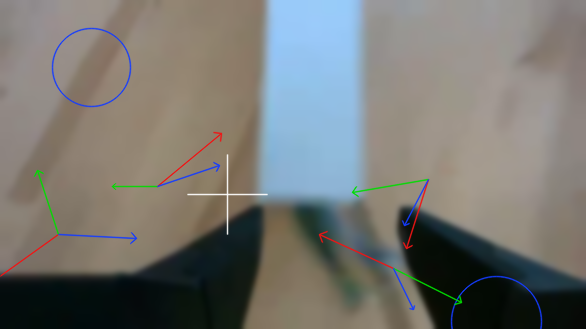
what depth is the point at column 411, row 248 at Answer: Approx. 89 mm
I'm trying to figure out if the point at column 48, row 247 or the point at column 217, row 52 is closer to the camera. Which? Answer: The point at column 48, row 247
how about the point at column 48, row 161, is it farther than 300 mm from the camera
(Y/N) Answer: N
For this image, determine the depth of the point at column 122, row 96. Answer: Approx. 182 mm
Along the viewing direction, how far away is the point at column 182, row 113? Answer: Approx. 186 mm
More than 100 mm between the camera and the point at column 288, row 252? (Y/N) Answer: Y
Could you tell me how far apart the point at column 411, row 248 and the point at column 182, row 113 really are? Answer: Approx. 155 mm
